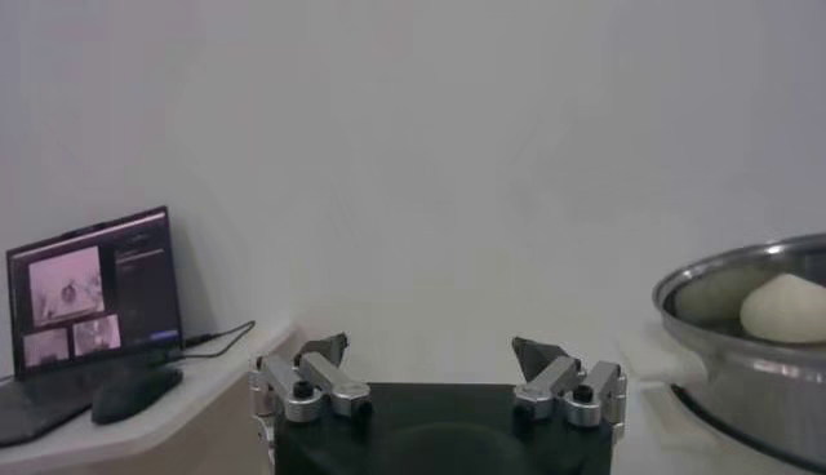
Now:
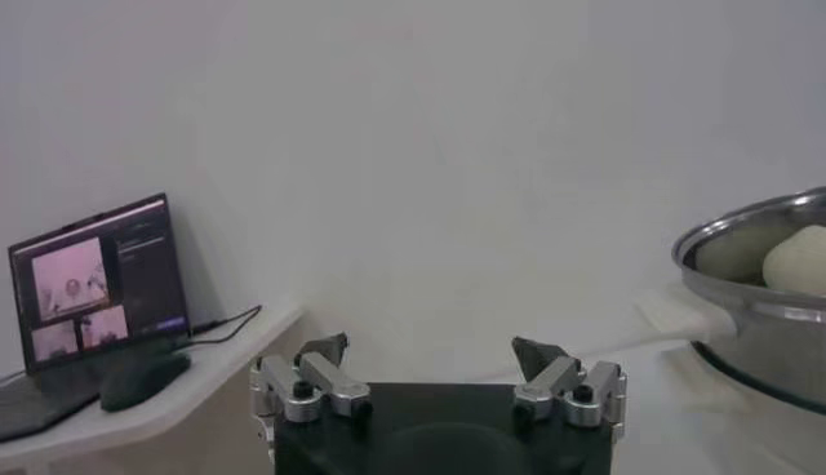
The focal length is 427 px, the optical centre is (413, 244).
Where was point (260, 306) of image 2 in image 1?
[253, 321]
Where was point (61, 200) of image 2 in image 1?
[63, 207]
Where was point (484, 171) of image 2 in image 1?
[480, 200]
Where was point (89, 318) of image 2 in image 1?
[83, 325]
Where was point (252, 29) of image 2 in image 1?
[262, 52]
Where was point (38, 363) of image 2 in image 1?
[27, 368]
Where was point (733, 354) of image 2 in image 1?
[706, 398]
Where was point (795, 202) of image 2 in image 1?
[769, 250]
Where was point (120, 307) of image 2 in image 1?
[114, 317]
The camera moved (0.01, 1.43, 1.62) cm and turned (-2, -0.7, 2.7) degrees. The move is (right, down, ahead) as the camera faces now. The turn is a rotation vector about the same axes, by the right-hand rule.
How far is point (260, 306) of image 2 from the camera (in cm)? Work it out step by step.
Same point in image 1: (253, 321)
Lens distortion: small
With the camera's turn undone = (253, 321) rotated by (2, 0.7, -2.7) degrees = (263, 313)
Disparity in y = 313 - 306 = 7 px, too small to triangulate
Depth ≈ 72.6 cm
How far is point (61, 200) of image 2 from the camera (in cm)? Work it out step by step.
Same point in image 1: (63, 207)
Lens distortion: small
With the camera's turn undone = (63, 207) rotated by (2, 0.7, -2.7) degrees = (69, 209)
Disparity in y = 209 - 200 = 9 px, too small to triangulate
Depth ≈ 76.4 cm
